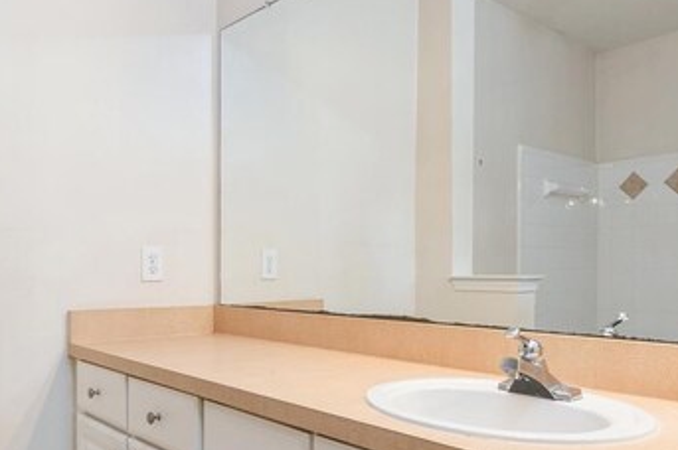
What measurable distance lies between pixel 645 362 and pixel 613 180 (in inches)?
14.9

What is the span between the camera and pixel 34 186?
1772mm

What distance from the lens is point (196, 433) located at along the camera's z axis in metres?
1.24

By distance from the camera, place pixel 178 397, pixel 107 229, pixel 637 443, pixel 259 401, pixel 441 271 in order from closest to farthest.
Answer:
pixel 637 443
pixel 259 401
pixel 178 397
pixel 441 271
pixel 107 229

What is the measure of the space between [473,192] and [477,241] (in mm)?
134

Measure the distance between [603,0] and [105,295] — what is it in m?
1.61

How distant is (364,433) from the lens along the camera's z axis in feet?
2.89

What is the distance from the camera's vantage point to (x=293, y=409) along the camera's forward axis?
3.28 feet

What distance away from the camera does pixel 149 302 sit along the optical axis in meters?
1.99

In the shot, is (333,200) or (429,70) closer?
(429,70)

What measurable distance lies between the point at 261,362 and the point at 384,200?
0.66 m

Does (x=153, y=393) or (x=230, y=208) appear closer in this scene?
(x=153, y=393)

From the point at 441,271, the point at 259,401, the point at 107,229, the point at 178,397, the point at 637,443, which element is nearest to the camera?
the point at 637,443

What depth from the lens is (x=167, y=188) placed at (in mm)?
2066

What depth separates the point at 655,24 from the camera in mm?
1239

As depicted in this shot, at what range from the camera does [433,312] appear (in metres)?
1.54

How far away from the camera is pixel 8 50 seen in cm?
176

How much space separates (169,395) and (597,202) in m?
1.05

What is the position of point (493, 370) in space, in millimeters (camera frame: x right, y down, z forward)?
(353, 336, 1339)

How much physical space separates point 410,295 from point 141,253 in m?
0.94

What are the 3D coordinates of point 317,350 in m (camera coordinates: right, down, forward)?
(-0.07, 0.37, 1.72)

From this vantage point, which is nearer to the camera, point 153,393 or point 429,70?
point 153,393

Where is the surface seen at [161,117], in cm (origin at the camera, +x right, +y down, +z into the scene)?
(-62, -37, 207)
